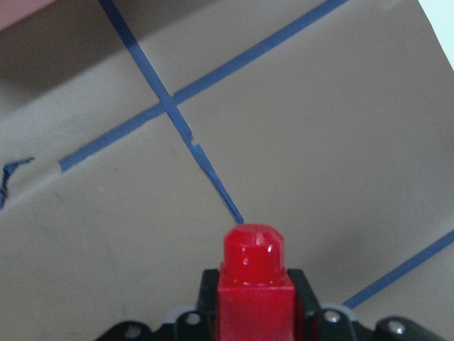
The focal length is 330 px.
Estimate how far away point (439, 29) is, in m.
0.291
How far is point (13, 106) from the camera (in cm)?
26.8
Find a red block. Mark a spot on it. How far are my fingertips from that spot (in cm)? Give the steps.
Where the fingertips would meet: pixel (252, 289), depth: about 16.0 cm
Red block: pixel (256, 289), depth: about 13.5 cm
Ahead = object depth - fingertip depth = 13.5 - 16.0 = -2.5 cm
Right of the fingertips: about 0.0 cm
Down from the fingertips: about -0.9 cm
Distance = sqrt(ahead^2 + right^2 + down^2) = sqrt((-2.5)^2 + 0.0^2 + (-0.9)^2) = 2.7 cm
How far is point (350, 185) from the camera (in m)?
0.292
